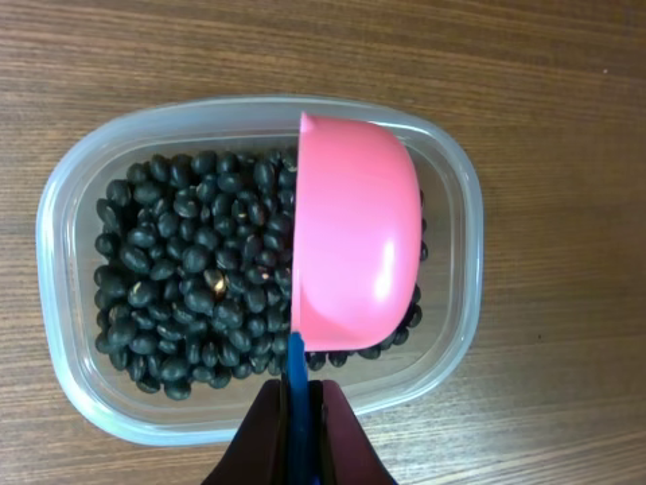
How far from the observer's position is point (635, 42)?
0.282m

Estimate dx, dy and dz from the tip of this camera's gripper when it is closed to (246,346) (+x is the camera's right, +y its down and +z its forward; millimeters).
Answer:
(-24, 5, 71)

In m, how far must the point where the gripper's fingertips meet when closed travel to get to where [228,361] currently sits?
0.079

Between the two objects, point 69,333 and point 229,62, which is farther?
point 229,62

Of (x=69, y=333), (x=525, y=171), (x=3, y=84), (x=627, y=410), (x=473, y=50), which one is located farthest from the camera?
(x=627, y=410)

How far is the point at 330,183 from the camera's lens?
0.113 m

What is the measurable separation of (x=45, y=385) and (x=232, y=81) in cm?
17.3

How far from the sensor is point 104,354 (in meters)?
0.154

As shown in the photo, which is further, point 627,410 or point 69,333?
point 627,410

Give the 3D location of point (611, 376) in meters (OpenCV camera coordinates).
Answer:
(0.206, 0.096, 0.320)

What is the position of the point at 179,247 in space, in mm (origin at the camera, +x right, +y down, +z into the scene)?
(-53, 2, 159)

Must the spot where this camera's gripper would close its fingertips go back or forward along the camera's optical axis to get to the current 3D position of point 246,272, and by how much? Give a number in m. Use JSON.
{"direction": "forward", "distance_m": 0.069}

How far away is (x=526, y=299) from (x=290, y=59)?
20.7 cm

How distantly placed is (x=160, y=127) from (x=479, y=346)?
0.763ft

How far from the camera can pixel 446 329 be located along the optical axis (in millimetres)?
186

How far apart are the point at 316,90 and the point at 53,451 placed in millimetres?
224

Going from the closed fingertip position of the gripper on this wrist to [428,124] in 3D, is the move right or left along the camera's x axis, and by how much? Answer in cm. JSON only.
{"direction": "right", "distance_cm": 4.3}

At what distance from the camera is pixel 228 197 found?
0.164 metres

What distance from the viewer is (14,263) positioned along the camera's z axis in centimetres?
19.1

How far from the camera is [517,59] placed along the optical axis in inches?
10.14

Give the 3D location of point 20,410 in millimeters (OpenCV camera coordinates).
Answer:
(-145, 80, 200)

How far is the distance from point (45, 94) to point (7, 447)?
0.167m

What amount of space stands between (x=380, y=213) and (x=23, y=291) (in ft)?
0.574

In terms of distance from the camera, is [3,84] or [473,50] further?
[473,50]

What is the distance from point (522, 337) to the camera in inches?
11.37

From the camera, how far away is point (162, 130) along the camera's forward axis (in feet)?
0.439

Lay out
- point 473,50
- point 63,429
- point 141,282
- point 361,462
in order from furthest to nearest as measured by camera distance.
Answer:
point 473,50, point 63,429, point 141,282, point 361,462
